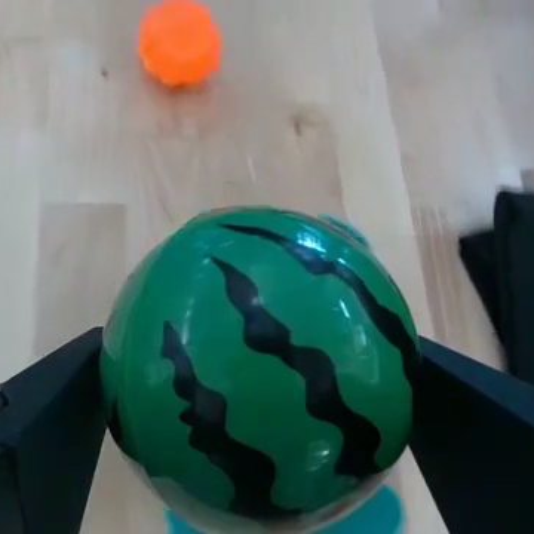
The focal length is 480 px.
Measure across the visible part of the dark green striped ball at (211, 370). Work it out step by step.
Physical span ≈ 5.3 cm
Endpoints: (101, 370), (408, 370)
Apparent span = 408 − 101 = 307 px
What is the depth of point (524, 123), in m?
0.353
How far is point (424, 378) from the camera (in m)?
0.089
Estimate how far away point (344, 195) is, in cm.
30.7
